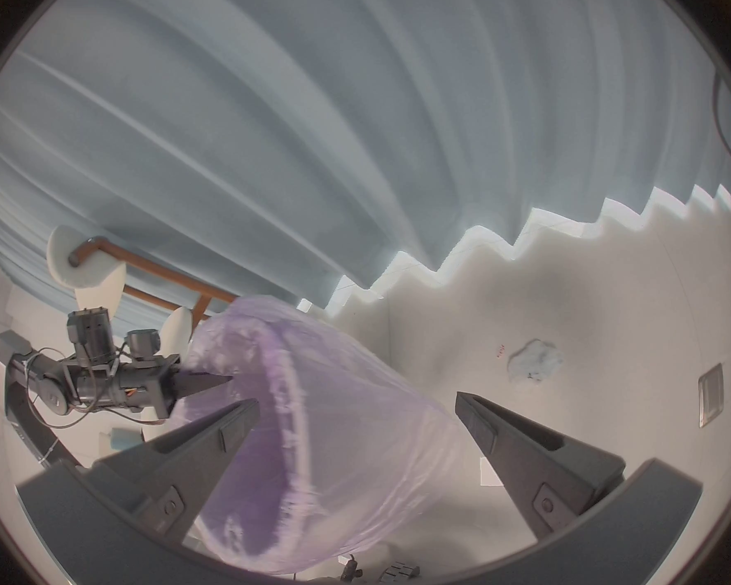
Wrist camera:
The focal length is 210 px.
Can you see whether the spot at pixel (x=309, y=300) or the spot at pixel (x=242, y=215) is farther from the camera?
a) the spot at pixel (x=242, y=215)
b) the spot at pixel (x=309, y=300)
b) the spot at pixel (x=309, y=300)

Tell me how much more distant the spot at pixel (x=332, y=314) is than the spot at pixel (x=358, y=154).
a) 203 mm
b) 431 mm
b) 431 mm

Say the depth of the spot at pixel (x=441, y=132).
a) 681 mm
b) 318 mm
b) 318 mm

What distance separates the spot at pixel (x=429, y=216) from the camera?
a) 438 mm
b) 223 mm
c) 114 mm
a) 438 mm

